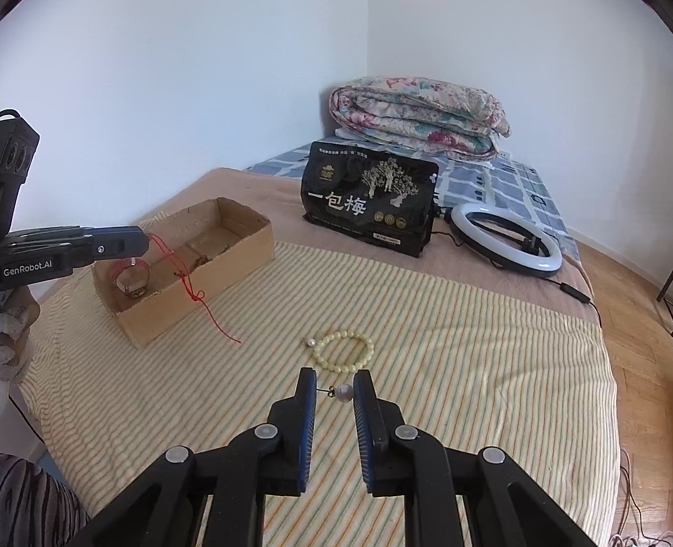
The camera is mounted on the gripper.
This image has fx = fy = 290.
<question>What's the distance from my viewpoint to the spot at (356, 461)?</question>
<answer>21.1 centimetres</answer>
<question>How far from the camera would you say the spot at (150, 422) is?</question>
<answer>22.2 centimetres</answer>
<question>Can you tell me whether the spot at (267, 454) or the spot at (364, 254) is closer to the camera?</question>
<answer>the spot at (267, 454)</answer>
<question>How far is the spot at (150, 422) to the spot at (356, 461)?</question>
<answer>21.0 centimetres</answer>
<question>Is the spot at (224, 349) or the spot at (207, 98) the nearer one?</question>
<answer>the spot at (224, 349)</answer>
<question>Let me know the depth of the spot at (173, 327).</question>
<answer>32.5 centimetres</answer>
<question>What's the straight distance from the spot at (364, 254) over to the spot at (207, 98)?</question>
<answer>63.5 centimetres</answer>
